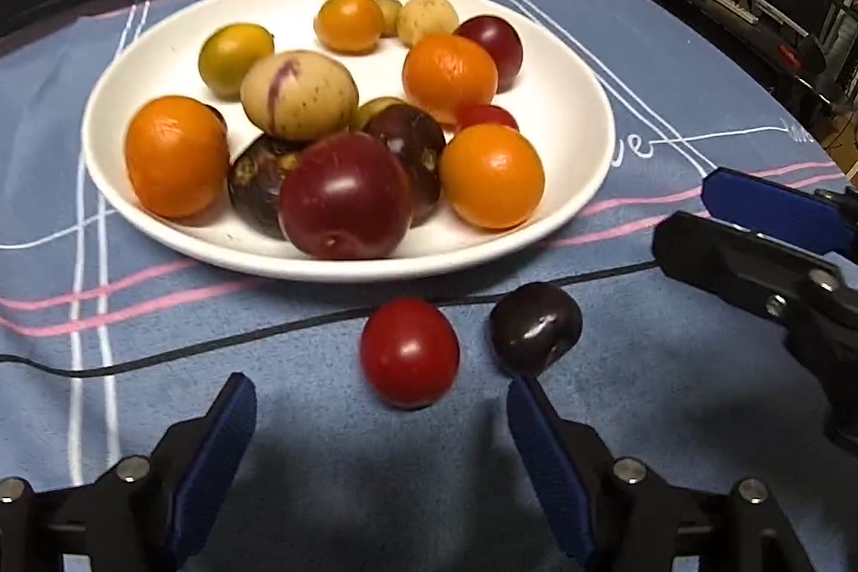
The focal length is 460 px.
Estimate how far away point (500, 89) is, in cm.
24.1
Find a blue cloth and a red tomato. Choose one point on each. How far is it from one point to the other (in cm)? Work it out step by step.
Blue cloth: at (8, 384), depth ≈ 12.3 cm
Red tomato: at (411, 352), depth ≈ 12.6 cm
Difference across the image ≈ 14.7 cm
Depth difference = 12.6 − 12.3 = 0.3 cm
Straight-line distance = √(difference across the image² + depth difference²) = √(14.7² + 0.3²) = 14.7 cm
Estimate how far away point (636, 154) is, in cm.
21.4
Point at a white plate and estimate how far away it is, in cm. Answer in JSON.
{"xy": [575, 86], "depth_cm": 21.7}
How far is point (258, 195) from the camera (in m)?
0.15
